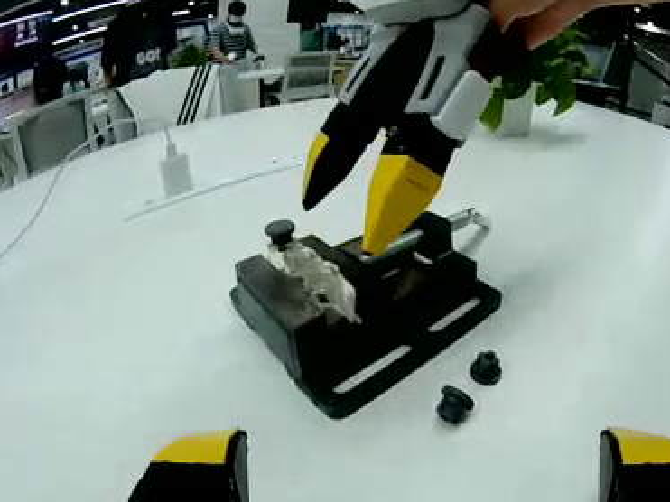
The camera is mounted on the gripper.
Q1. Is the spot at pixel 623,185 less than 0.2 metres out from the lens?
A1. No.

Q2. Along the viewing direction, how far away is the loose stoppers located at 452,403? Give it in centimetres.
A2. It's roughly 17.1 centimetres from the lens.

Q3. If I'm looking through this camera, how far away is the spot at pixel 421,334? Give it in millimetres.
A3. Looks like 225 millimetres.

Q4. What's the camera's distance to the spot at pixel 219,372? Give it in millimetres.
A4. The spot at pixel 219,372 sits about 217 millimetres away.

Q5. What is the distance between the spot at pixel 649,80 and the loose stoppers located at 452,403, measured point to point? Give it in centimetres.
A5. About 566.0 centimetres, straight-line.

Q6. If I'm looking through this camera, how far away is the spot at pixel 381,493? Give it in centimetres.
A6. Around 14.4 centimetres.

